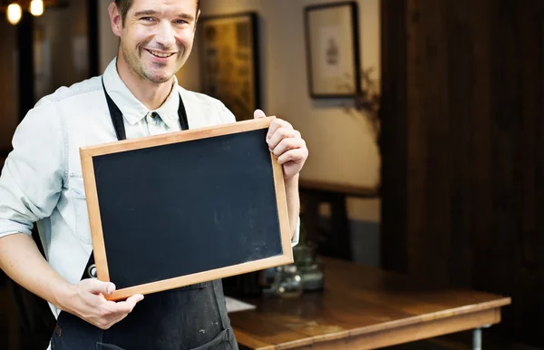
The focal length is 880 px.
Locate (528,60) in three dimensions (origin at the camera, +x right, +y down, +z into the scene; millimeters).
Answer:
(1332, -596, 4578)

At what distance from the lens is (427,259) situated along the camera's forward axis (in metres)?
5.41

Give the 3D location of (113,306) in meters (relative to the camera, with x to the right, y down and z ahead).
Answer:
(-0.30, 0.25, 1.65)

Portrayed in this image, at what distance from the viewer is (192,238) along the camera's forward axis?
1854 mm

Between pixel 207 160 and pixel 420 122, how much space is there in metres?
3.67

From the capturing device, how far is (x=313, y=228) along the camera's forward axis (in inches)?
245

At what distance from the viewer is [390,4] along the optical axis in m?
5.59

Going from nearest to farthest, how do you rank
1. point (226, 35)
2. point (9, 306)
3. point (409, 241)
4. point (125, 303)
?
point (125, 303)
point (9, 306)
point (409, 241)
point (226, 35)

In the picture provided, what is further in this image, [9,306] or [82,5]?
[82,5]

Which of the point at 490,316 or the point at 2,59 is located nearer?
the point at 490,316

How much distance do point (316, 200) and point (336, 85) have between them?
2.69 ft

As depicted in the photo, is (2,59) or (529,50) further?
(2,59)

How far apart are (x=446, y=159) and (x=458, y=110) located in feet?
1.01

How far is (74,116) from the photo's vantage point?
73.0 inches

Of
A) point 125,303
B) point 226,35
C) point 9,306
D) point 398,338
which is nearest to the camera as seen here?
point 125,303

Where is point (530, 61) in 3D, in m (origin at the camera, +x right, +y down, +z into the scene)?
(1.34, -0.59, 4.56)

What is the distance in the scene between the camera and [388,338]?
291 cm

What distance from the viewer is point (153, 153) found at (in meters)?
1.81

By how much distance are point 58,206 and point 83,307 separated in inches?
11.1

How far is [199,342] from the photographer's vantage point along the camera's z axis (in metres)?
1.92

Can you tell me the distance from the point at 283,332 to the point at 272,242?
0.93m

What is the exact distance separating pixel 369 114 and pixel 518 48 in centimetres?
137

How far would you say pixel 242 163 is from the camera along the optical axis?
1.89 m
